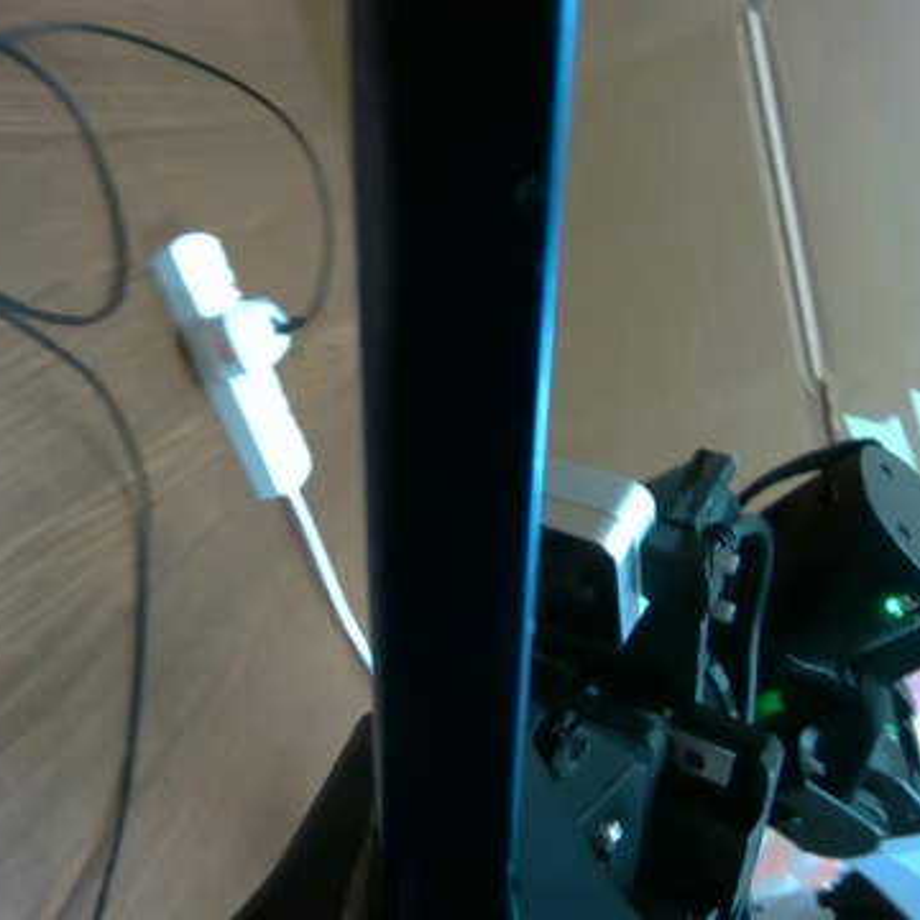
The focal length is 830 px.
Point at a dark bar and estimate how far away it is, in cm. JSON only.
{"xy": [458, 65], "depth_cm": 4.3}
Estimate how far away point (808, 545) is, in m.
0.259
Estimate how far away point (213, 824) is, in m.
0.538
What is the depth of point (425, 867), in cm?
6.6
